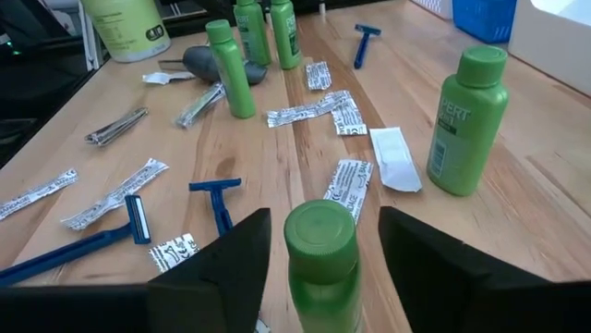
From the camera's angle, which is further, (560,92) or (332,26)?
(332,26)

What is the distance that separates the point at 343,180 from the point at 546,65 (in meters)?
0.271

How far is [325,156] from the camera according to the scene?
0.269 meters

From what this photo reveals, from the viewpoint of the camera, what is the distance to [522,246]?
0.595 ft

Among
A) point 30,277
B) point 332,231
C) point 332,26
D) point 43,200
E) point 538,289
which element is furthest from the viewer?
point 332,26

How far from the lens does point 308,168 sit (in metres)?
0.260

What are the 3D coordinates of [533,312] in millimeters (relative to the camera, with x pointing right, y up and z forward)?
(35, -22, 45)

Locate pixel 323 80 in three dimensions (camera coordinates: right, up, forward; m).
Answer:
(0.027, 0.107, 0.369)

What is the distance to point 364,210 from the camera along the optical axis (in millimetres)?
218

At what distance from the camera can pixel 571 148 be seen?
0.778ft

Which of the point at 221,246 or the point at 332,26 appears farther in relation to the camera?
the point at 332,26

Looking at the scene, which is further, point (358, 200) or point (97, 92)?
point (97, 92)

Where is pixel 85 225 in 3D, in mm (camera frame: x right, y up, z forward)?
(-172, -46, 236)

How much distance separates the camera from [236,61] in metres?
0.296

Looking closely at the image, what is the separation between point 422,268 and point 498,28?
0.428 m

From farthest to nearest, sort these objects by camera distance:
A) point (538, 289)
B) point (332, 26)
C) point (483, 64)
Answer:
point (332, 26) → point (483, 64) → point (538, 289)

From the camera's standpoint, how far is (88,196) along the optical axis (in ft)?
0.880

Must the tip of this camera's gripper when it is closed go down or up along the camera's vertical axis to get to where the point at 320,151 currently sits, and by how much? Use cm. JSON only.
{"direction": "up", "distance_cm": 3.3}

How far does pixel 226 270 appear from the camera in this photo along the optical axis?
6.3cm

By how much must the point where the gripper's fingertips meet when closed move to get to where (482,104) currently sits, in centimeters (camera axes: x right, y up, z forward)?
(9.2, 5.4, 5.9)

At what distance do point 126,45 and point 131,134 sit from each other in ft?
0.846

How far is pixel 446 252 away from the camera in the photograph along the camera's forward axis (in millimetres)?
70

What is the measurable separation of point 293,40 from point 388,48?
0.459 ft

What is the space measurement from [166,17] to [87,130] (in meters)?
0.419

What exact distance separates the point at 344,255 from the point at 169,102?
37.3cm

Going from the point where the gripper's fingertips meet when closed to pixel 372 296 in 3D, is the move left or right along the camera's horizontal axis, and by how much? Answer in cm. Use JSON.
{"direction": "right", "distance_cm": 3.0}

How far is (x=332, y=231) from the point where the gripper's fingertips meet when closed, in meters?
0.023
